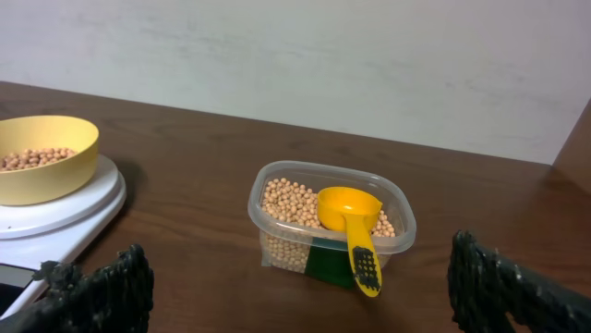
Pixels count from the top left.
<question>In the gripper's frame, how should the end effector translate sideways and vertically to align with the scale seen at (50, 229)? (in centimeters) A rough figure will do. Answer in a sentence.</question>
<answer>The gripper should go 22 centimeters to the left and 9 centimeters down.</answer>
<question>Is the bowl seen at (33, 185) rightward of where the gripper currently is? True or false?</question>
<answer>False.</answer>
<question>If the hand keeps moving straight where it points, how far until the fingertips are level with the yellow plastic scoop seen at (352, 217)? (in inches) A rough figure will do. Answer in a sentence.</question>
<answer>To be level with the yellow plastic scoop seen at (352, 217), the gripper must still advance 6 inches.</answer>
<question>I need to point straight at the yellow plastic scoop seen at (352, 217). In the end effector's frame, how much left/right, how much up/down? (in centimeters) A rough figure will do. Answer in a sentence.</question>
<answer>It's 5 centimeters to the right and 8 centimeters down in the gripper's frame.</answer>
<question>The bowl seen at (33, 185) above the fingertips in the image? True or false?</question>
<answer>True.</answer>
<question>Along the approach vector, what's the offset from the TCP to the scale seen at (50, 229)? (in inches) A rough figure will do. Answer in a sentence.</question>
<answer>In the gripper's forward direction, the gap from the tips to the scale seen at (50, 229) measures 6 inches.</answer>
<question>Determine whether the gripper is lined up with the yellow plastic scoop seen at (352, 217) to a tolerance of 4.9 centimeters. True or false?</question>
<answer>False.</answer>
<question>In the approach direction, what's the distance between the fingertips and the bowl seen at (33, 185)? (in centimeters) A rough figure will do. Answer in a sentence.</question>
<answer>Along the tool axis, the bowl seen at (33, 185) sits beyond the tool tip by 15 centimeters.</answer>
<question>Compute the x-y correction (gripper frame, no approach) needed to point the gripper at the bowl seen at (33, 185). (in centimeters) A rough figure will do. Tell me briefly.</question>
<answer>It's 23 centimeters to the left and 5 centimeters down.</answer>
